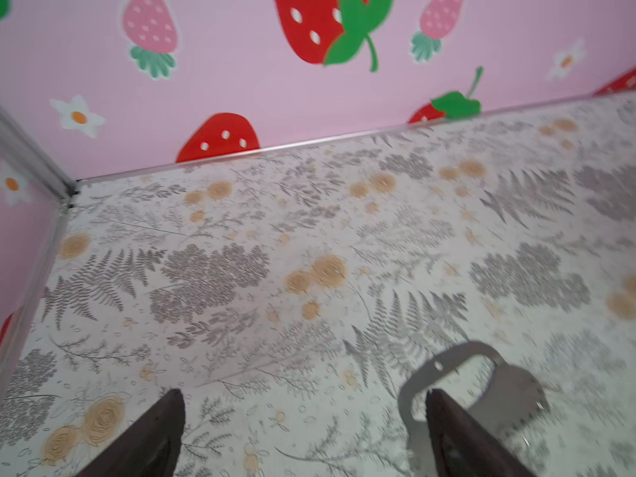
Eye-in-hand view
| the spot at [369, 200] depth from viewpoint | 41.0 cm. |
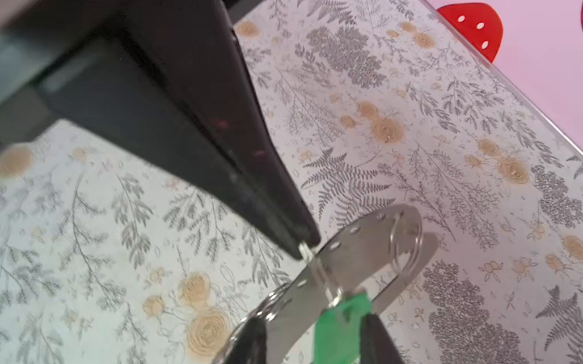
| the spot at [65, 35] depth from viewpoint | 8.2 cm. |
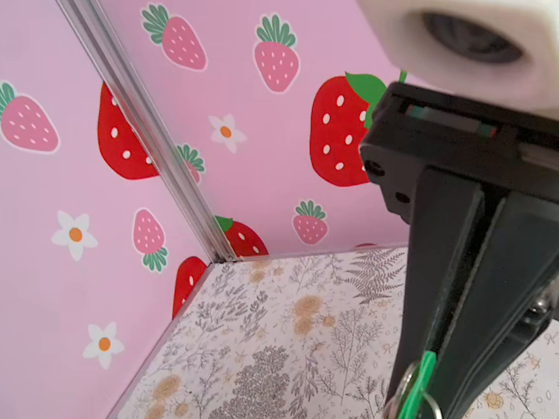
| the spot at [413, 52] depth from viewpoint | 7.8 cm. |
